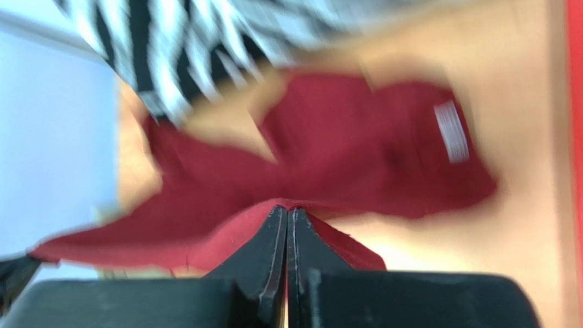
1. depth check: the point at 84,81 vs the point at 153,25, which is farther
the point at 84,81
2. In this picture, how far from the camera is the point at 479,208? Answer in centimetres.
approx. 37.3 cm
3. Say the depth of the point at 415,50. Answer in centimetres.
approx. 43.8 cm
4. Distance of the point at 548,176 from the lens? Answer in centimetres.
approx. 34.3 cm
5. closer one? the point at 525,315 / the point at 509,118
the point at 525,315
